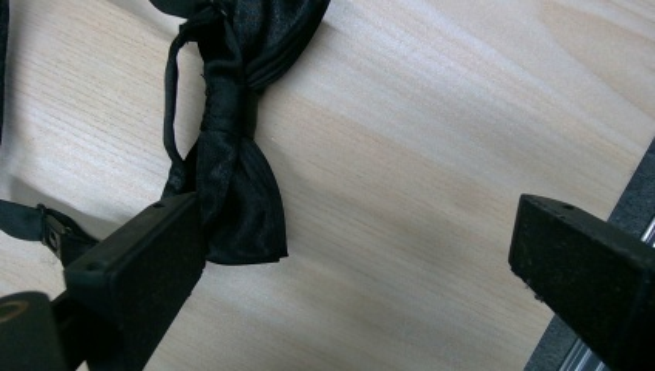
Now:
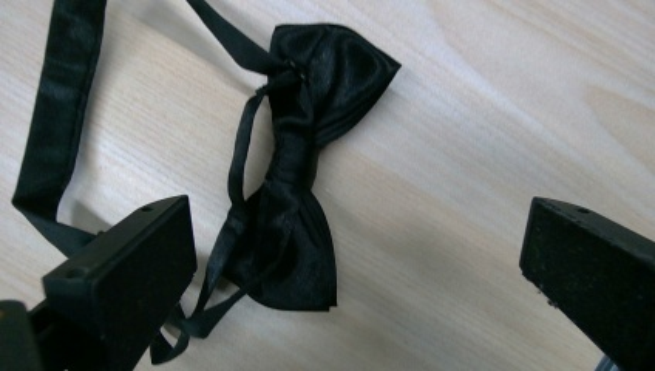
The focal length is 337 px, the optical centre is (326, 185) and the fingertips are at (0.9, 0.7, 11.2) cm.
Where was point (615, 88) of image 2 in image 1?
[570, 1]
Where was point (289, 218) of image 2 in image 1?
[227, 168]
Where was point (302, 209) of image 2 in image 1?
[241, 158]
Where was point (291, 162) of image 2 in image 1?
[224, 108]
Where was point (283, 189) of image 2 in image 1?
[218, 138]
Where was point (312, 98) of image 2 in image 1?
[239, 36]
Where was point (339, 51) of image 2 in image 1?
out of view
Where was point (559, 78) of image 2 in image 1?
out of view
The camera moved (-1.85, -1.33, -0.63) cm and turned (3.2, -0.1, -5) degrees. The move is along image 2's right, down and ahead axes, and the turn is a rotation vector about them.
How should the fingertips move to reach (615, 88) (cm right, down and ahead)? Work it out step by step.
Match in image 1: (570, 1)
Lens distortion: small
Corrected for the turn = (570, 1) rotated by (-3.2, 0.1, 5) degrees = (578, 46)
Shift in y = 46 - 88 = -42 px
Pixels from centre = 46 - 185 = -139 px
Depth = (focal length * move down - pixels from centre * move ahead) / shift = (337 * (-1.33) - (-139) * (-0.63)) / (-42) = (-448.21 - 87.57) / (-42) = -535.78 / (-42) = 12.8 cm
Right of the camera = (x - centre x) * depth / focal length = (615 - 326) * 12.8 / 337 = 11.0 cm
Down from the camera = (y - centre y) * depth / focal length = (88 - 185) * 12.8 / 337 = -3.7 cm
Offset = (right, down, depth) - fingertips = (11.0, -3.7, 12.8) - (0.9, 0.7, 11.2) = (10.1, -4.4, 1.6) cm
If I closed now, would that point be between the fingertips? no
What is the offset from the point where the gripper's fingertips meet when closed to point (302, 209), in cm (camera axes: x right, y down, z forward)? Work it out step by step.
Match in image 1: (241, 158)
Lens distortion: small
Corrected for the turn = (241, 158) rotated by (-3.2, 0.1, 5) degrees = (244, 170)
Shift in x = 244 - 302 = -58 px
Pixels from centre = 244 - 326 = -82 px
Depth = (focal length * move right - pixels from centre * move ahead) / shift = (337 * (-1.85) - (-82) * (-0.63)) / (-58) = (-623.45 - 51.66) / (-58) = -675.11 / (-58) = 11.6 cm
Right of the camera = (x - centre x) * depth / focal length = (302 - 326) * 11.6 / 337 = -0.8 cm
Down from the camera = (y - centre y) * depth / focal length = (209 - 185) * 11.6 / 337 = 0.8 cm
Offset = (right, down, depth) - fingertips = (-0.8, 0.8, 11.6) - (0.9, 0.7, 11.2) = (-1.7, 0.1, 0.4) cm
If I closed now, would that point be between the fingertips? yes
